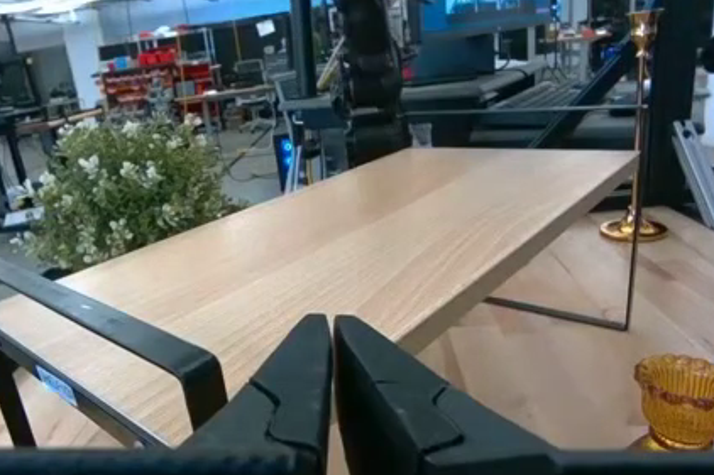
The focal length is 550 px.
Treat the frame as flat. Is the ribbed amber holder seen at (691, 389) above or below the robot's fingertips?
The ribbed amber holder seen at (691, 389) appears below the robot's fingertips in the frame.
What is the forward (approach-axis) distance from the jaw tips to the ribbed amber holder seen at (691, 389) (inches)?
Something like 4.3 inches.
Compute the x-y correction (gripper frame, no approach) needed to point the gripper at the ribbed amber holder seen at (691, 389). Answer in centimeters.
The alignment correction needed for the ribbed amber holder seen at (691, 389) in the end effector's frame is 17.3 centimeters to the right and 8.9 centimeters down.
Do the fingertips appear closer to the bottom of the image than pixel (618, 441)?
No.
